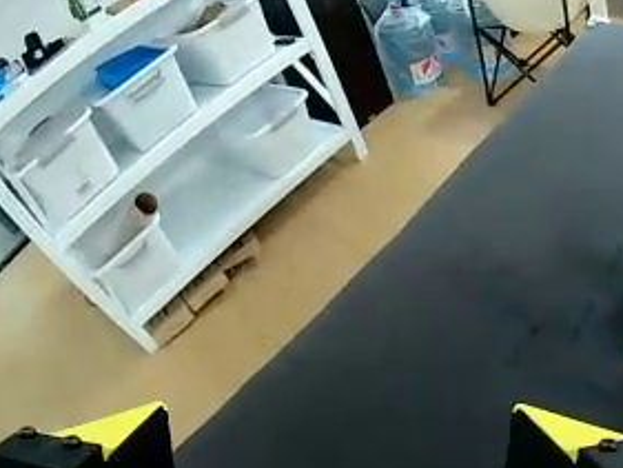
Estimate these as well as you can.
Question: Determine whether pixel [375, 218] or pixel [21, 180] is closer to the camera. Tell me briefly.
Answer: In the depth comparison of pixel [375, 218] and pixel [21, 180], the closer one is pixel [21, 180].

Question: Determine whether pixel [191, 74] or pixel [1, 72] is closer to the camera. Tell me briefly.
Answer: In the depth comparison of pixel [191, 74] and pixel [1, 72], the closer one is pixel [1, 72].

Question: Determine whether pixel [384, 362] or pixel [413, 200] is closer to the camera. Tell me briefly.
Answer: In the depth comparison of pixel [384, 362] and pixel [413, 200], the closer one is pixel [384, 362].

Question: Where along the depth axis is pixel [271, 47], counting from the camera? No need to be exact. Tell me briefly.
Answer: Pixel [271, 47] is at a depth of 5 ft.

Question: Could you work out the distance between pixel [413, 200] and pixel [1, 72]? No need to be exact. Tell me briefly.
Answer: The distance of pixel [413, 200] from pixel [1, 72] is about 5 ft.

